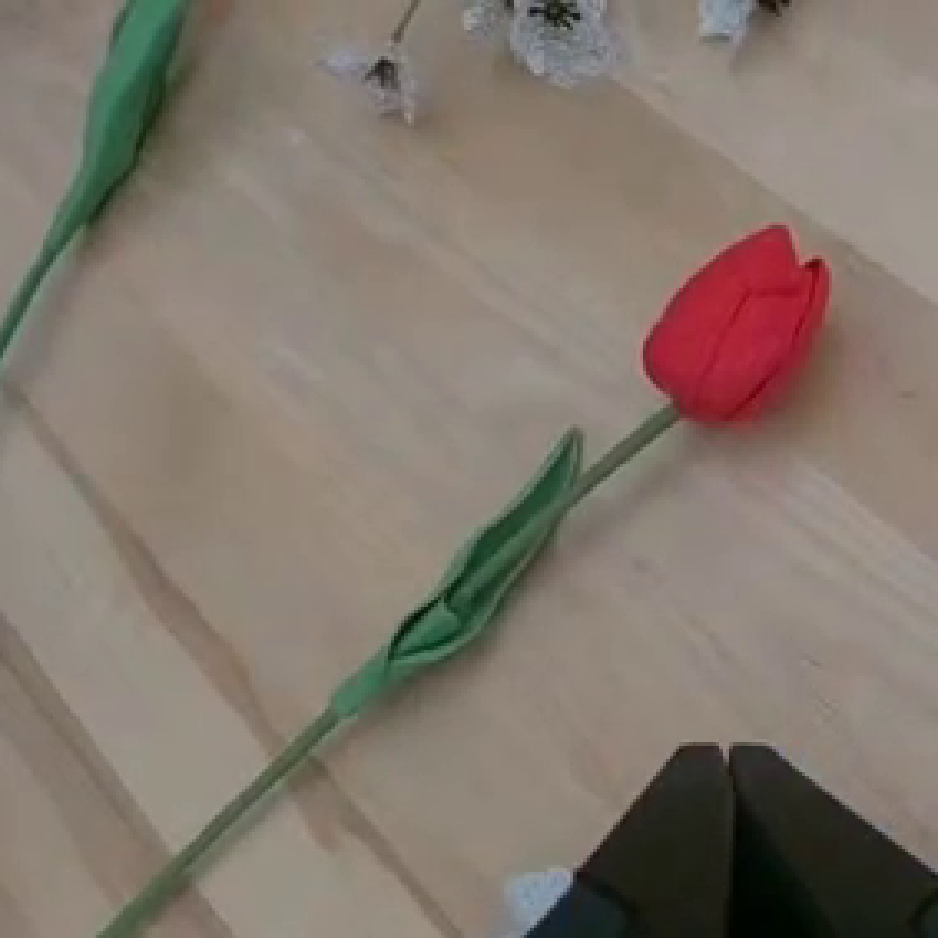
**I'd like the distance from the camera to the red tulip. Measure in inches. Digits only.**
9.3

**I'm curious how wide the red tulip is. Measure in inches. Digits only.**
1.8

